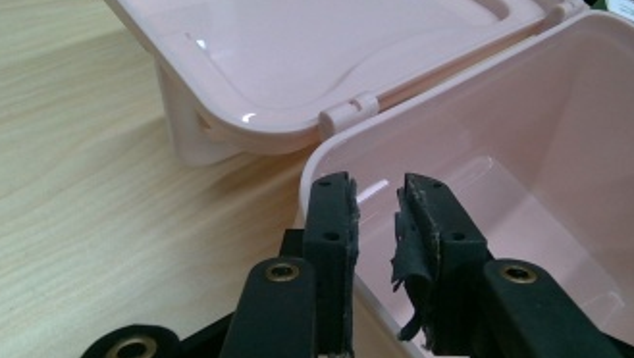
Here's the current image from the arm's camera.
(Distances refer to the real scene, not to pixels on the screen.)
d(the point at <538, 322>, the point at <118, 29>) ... 33.1 cm.
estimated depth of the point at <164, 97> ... 19.4 cm.
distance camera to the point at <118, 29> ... 31.0 cm.
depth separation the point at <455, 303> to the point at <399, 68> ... 10.0 cm.
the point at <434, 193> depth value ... 9.7 cm.
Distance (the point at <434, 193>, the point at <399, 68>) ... 9.6 cm.
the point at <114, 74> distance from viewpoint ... 28.7 cm.
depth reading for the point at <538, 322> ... 5.8 cm.
